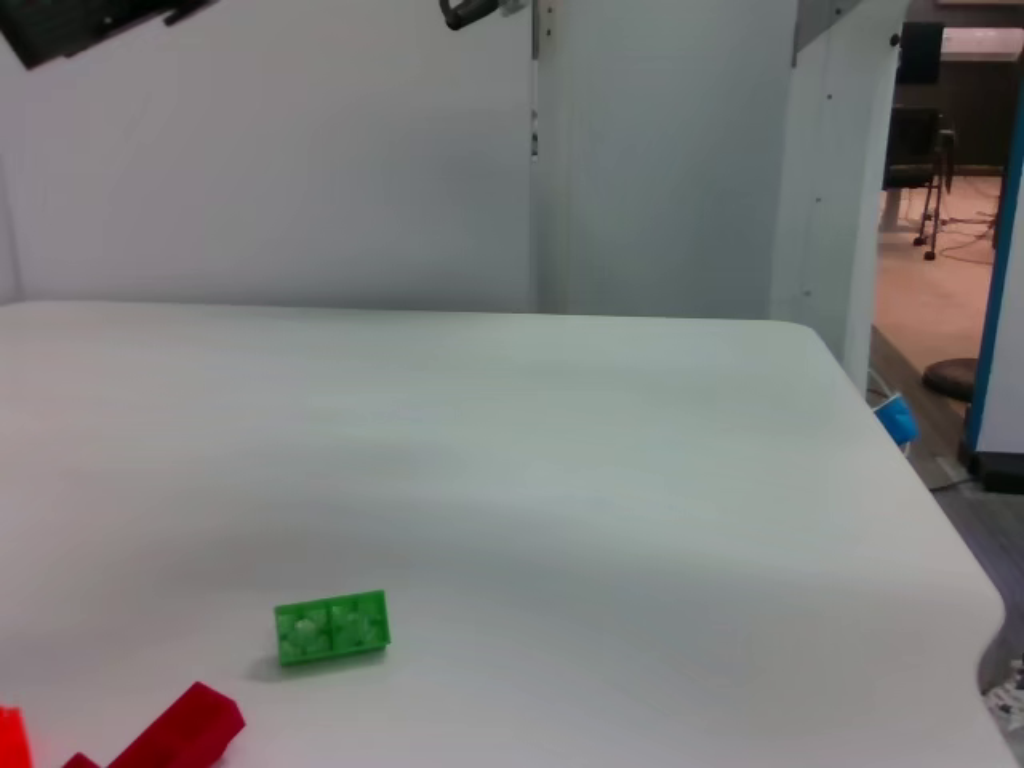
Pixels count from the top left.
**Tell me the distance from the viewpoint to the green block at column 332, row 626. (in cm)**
about 28.4 cm

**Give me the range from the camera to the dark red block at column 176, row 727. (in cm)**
about 23.6 cm

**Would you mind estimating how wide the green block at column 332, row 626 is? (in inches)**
about 0.7 in

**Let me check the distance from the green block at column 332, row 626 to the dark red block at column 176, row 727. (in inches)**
about 2.3 in

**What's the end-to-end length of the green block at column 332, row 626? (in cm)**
about 3.1 cm

